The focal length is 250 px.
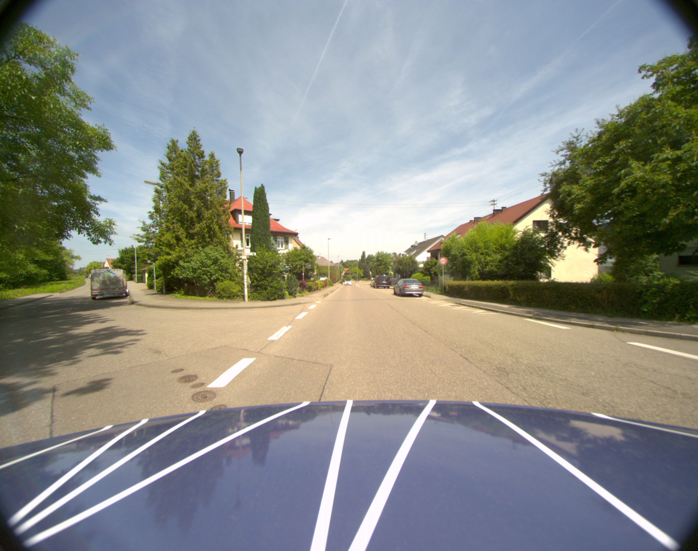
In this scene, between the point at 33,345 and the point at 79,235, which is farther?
the point at 79,235

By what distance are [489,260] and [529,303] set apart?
13.8 metres

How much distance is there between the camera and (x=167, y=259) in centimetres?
1548

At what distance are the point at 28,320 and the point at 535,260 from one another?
30950mm

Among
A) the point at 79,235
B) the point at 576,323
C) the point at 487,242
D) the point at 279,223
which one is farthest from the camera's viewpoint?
the point at 279,223

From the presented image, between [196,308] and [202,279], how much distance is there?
17.4ft

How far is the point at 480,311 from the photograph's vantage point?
37.0 ft

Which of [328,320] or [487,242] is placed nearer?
[328,320]

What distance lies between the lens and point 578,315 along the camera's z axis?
9.01 metres

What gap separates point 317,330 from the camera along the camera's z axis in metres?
7.88

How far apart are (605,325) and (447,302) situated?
26.7 feet

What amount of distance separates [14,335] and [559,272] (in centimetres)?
3988

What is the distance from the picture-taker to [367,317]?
1013cm

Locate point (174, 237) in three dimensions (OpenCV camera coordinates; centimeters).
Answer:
(-1137, -260, 1585)

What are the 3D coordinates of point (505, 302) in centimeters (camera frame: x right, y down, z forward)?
(778, 122, 1231)

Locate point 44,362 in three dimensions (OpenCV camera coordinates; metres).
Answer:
(-6.45, 1.78, 5.18)

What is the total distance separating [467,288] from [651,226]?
9196mm

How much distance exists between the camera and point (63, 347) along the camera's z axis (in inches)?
246

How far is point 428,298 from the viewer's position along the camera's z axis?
1879 centimetres

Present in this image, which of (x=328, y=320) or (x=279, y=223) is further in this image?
(x=279, y=223)

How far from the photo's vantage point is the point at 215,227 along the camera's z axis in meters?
17.4

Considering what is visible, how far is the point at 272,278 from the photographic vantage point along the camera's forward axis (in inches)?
580

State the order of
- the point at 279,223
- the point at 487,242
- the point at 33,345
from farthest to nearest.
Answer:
the point at 279,223 → the point at 487,242 → the point at 33,345
